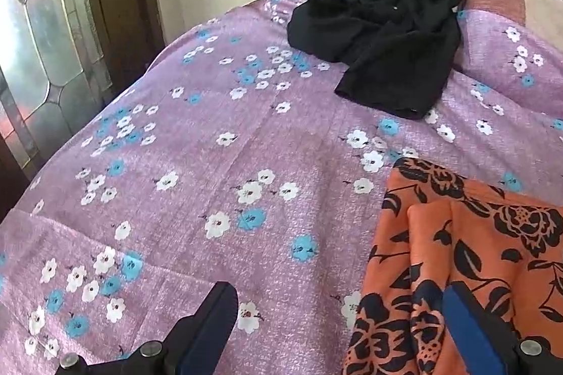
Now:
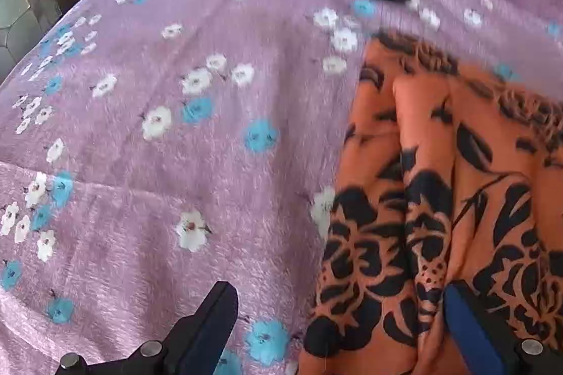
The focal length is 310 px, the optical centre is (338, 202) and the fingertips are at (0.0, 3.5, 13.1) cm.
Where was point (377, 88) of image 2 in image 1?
[396, 213]
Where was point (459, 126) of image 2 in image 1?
[457, 244]
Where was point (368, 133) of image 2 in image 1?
[386, 253]
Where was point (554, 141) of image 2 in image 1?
[541, 245]
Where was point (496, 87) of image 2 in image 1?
[492, 205]
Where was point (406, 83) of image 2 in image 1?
[417, 211]
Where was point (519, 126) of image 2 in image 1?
[509, 238]
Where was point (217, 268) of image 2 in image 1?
[267, 347]
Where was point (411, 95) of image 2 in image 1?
[420, 222]
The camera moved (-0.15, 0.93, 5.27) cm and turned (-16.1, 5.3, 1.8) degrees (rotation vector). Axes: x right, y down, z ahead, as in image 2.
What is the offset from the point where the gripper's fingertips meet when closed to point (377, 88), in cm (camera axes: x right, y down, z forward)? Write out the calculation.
Same point in image 1: (396, 213)
Lens distortion: too large to triangulate
Depth by eye: about 16.3 cm
Right of the camera: about 2.2 cm
Down from the camera: about -6.4 cm
Offset = (right, down, depth) - fingertips = (2.2, -6.4, 16.3) - (0.0, 3.5, 13.1) = (2.2, -9.9, 3.2) cm
Would closing now pinch that exact spot? no
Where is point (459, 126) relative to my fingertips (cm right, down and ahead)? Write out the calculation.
Same point in image 1: (457, 244)
Lens distortion: small
Without the rotation = (457, 244) rotated by (16.1, -5.3, -1.8) degrees = (425, 153)
Parallax in x = 425 - 459 = -34 px
Pixels from centre = 425 - 338 = 87 px
Depth = (focal length * move right - pixels from centre * move ahead) / parallax = (310 * (-0.15) - 87 * 5.27) / (-34) = (-46.5 - 458.49) / (-34) = -504.99 / (-34) = 14.9 cm
Right of the camera: about 6.3 cm
Down from the camera: about -3.9 cm
Offset = (right, down, depth) - fingertips = (6.3, -3.9, 14.9) - (0.0, 3.5, 13.1) = (6.3, -7.4, 1.8) cm
Would closing now pinch that exact spot? no
